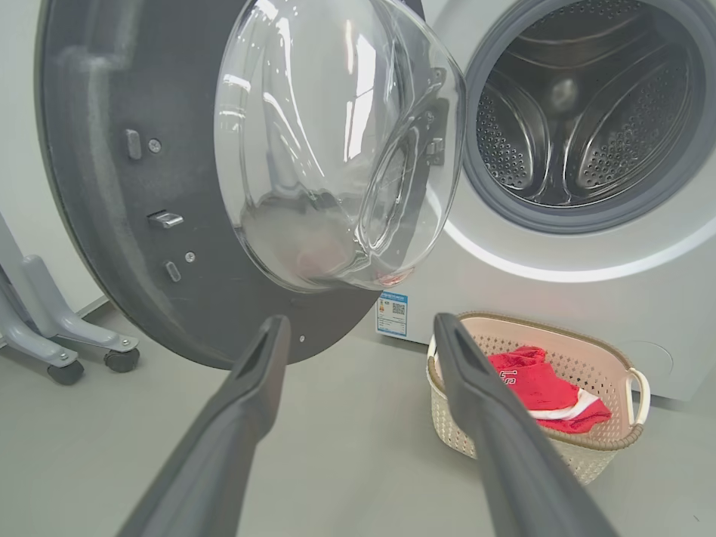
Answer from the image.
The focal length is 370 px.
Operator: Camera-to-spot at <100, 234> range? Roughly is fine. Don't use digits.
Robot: Twenty-one centimetres.
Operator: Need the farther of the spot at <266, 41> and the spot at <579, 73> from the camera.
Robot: The spot at <579, 73>.
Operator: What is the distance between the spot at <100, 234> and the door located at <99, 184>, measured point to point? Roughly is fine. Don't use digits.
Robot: Three centimetres.
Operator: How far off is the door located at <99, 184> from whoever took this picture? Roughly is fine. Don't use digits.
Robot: Twenty centimetres.
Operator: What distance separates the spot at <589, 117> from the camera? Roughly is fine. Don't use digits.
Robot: Seventy-six centimetres.
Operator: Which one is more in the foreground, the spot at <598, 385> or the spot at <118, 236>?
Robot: The spot at <118, 236>.
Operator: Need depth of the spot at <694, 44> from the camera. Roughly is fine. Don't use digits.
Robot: Forty-three centimetres.
